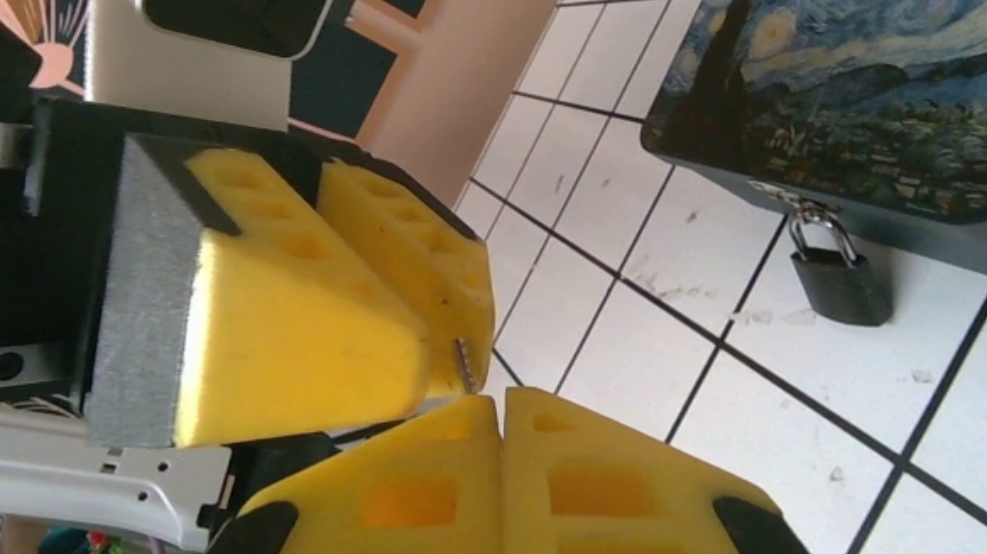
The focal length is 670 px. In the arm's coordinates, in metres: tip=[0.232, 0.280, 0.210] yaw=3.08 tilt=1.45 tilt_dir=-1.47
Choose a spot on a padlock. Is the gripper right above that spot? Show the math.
Padlock: pixel (844, 289)
Going straight down, the gripper lands: below the image
Gap right in the image ≈ -0.010 m
Gap up in the image ≈ 0.124 m
Image right, in the arm's axes = (cos(yaw), sin(yaw)) = (cos(3.08), sin(3.08)) = (-0.998, 0.062)
Image up, in the arm's axes = (-sin(yaw), cos(yaw)) = (-0.062, -0.998)
Move = gap right × image right + gap up × image up = -0.010 × (-0.998, 0.062) + 0.124 × (-0.062, -0.998) = (0.002, -0.124) m
Goal = tip + move = (0.232, 0.280) + (0.002, -0.124) = (0.234, 0.156) m
Distance to move = √(0.002² + (-0.124)²) = 0.124 m
Lined up (within 0.02 m)? 0.124 ≥ 0.02, so no
